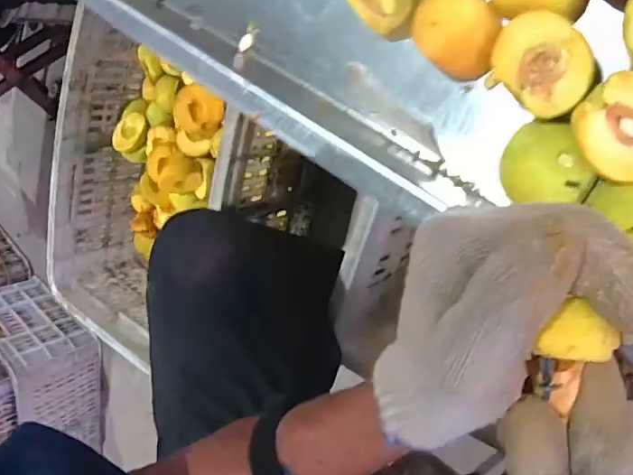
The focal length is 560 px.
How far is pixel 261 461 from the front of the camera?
285 mm

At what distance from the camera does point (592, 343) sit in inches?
7.37

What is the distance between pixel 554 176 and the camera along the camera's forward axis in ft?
0.943

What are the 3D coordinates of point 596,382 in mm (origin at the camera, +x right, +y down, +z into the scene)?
(122, 67, 220)

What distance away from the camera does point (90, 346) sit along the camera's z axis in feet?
4.387

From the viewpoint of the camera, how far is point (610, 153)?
0.262 meters

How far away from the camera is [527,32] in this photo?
28.0 cm

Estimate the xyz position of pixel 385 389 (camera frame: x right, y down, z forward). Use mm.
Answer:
(29, 68, 240)

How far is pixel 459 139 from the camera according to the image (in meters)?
0.352

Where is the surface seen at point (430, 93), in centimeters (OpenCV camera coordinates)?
(7.4, -9.5, 35.4)

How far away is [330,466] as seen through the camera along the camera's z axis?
0.887 feet

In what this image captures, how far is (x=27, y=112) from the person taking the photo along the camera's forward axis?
1373 mm
